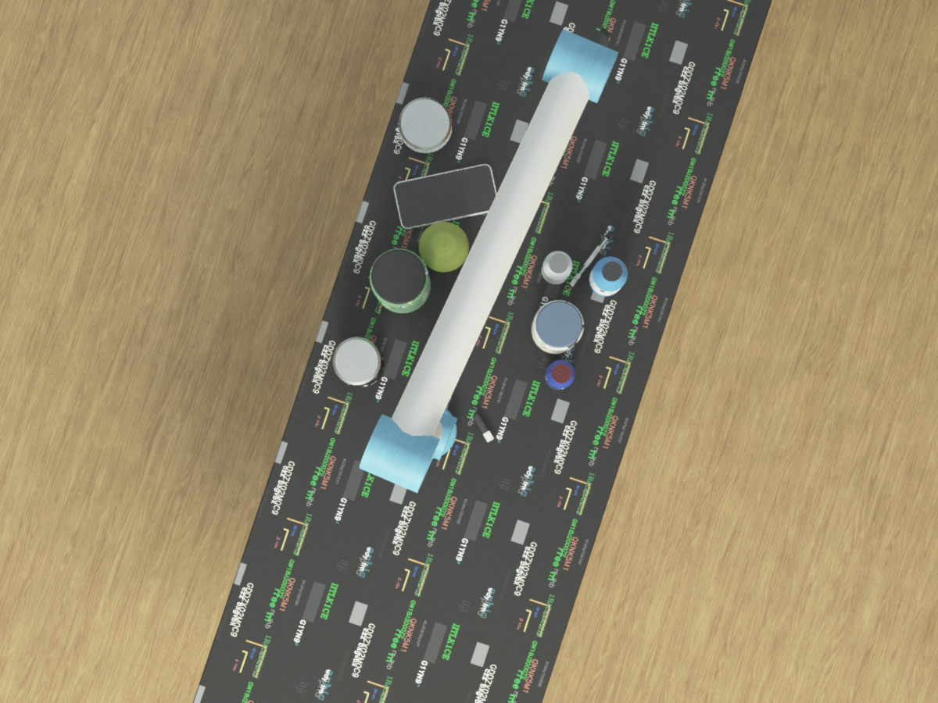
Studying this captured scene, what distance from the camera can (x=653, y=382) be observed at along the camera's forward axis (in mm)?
3732

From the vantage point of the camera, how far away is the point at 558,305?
2.67 metres

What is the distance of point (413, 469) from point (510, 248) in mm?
291

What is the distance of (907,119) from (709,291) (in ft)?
1.86

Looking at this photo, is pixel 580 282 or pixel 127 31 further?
pixel 127 31

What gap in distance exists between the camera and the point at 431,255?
8.962ft

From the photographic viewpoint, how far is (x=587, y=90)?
7.018ft

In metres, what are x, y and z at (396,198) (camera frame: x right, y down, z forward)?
(-0.116, -0.246, 2.795)

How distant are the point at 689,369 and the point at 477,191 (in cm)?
108.3

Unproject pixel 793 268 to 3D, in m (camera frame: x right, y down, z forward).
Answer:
(0.694, -0.178, 3.745)

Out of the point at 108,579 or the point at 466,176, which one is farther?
the point at 108,579

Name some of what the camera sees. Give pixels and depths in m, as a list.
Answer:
- bottle (608, 276): 2.661 m

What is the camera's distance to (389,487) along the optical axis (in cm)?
277.8

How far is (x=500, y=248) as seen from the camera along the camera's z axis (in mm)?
2081

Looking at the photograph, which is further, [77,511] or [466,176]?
[77,511]

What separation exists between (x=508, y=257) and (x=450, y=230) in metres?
0.65

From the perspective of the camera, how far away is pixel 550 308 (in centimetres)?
266.9

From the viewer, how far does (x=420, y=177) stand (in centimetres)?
279.8
